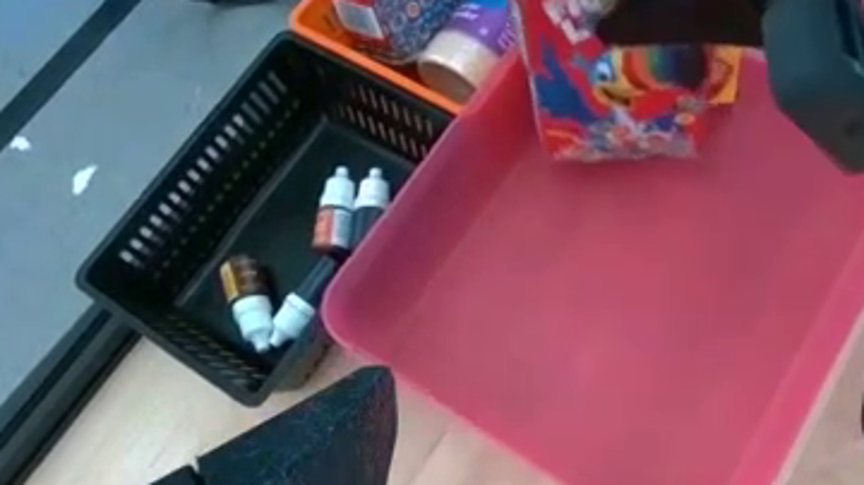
Input: Would the carton at (615, 44) need to be nudged right or left to be horizontally centred in the image?
Output: Left.
Input: which direction does the tray at (666, 344) need to go to line up with the gripper, right or left as seen in the picture?
Output: Left.
Input: what vertical direction in the picture gets the gripper away from the carton at (615, 44), down or up?
Output: Down.
